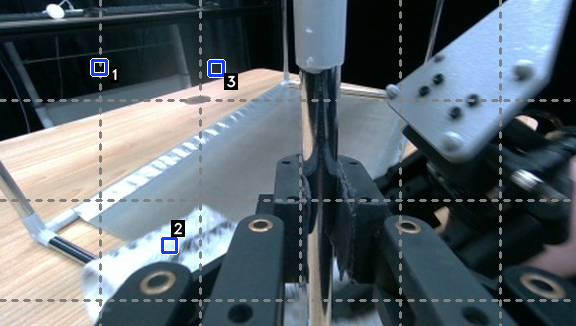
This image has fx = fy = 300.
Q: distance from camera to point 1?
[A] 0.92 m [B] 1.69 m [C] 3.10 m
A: B
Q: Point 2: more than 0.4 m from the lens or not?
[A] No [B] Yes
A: A
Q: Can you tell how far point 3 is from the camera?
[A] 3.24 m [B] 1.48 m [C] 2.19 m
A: C
